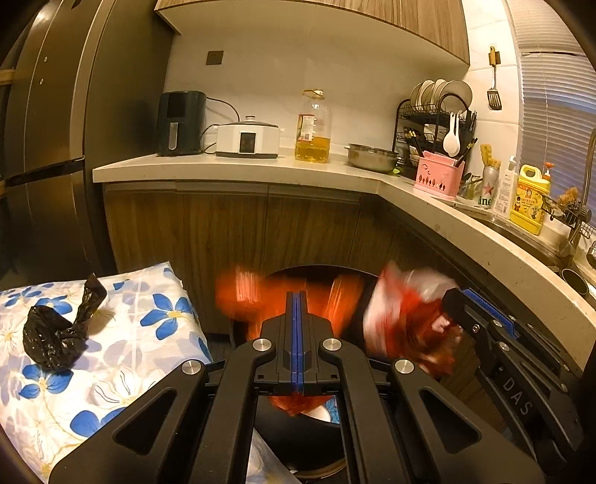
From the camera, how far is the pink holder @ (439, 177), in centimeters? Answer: ~60.1 centimeters
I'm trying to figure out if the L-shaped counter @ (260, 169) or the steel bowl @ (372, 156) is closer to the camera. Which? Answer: the L-shaped counter
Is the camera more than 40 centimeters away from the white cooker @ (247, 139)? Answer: yes
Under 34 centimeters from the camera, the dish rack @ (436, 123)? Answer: no
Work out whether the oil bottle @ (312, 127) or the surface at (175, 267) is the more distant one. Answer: the oil bottle @ (312, 127)
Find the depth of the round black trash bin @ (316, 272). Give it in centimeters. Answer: ~30.9 centimeters
